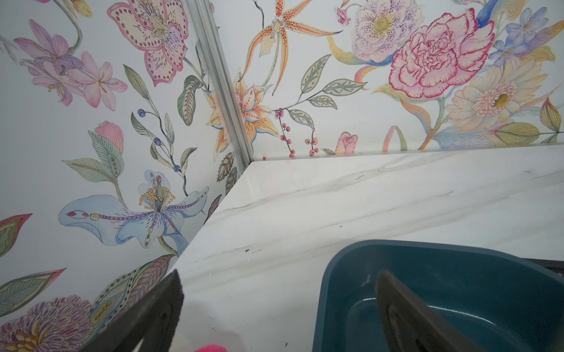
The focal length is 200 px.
To grasp the teal bin at pixel (488,283), the jaws have to slide right.
Projected onto the approach axis, the distance from the fingertips to the teal bin at pixel (488,283) comes to 3.9 cm.
